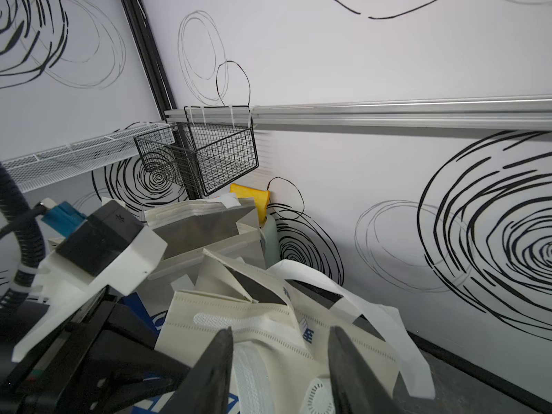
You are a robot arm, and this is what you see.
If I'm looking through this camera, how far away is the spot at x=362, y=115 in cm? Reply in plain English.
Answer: I'd estimate 35.1 cm.
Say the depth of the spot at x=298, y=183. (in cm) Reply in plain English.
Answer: Maybe 55.3 cm.
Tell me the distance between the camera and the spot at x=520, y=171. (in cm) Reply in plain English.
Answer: Maybe 29.2 cm.
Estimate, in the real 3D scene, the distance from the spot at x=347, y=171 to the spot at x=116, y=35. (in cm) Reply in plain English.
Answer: About 69.3 cm.
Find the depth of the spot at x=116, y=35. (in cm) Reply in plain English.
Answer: Estimated at 62.3 cm.
